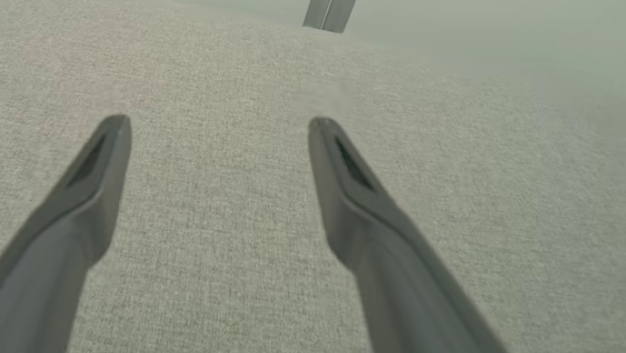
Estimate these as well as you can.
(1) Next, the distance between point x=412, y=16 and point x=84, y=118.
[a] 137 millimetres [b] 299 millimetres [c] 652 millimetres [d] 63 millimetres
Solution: [c] 652 millimetres
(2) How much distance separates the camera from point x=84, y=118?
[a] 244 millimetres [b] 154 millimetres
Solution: [a] 244 millimetres
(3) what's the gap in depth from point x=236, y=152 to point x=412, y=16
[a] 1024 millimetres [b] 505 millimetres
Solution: [b] 505 millimetres
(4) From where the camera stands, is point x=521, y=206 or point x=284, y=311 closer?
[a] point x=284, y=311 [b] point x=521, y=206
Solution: [a] point x=284, y=311
